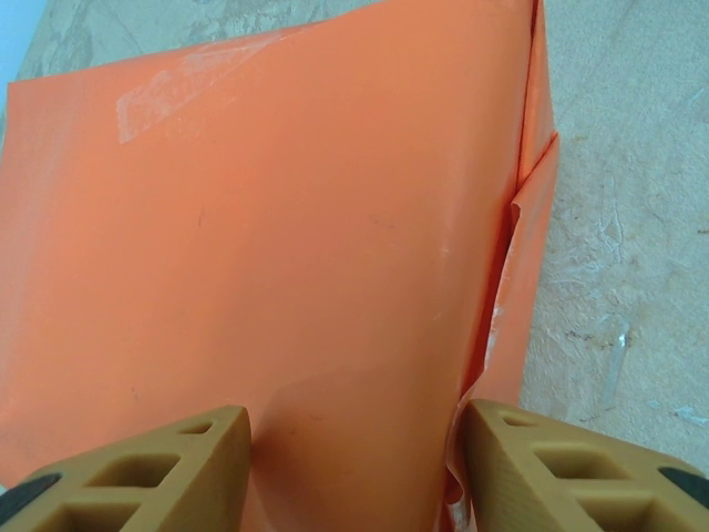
The paper-covered bulge seen at (355, 444) is how far from the camera? Round it. That's 8 cm.
How far into the scene is point (410, 334), counting from the camera? Round it. Approximately 8 cm.
How much distance separates the camera from point (624, 364)? Round it. Approximately 12 cm.
So how far is the paper-covered bulge seen at (355, 444) from point (674, 210)? Round it. Roughly 11 cm.
Do you think point (278, 217) or point (99, 265) is closer to the camera? I'd say point (278, 217).
